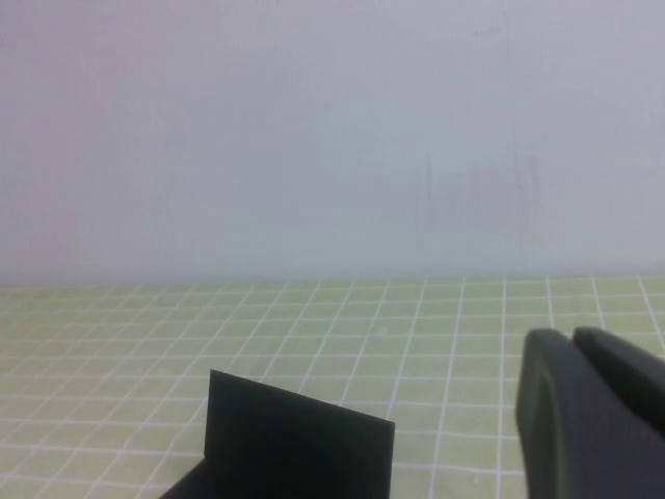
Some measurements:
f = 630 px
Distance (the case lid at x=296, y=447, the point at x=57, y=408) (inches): 14
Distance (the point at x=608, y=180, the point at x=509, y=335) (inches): 8
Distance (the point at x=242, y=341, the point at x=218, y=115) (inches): 11
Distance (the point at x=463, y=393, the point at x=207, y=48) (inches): 19
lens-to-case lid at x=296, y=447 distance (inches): 17
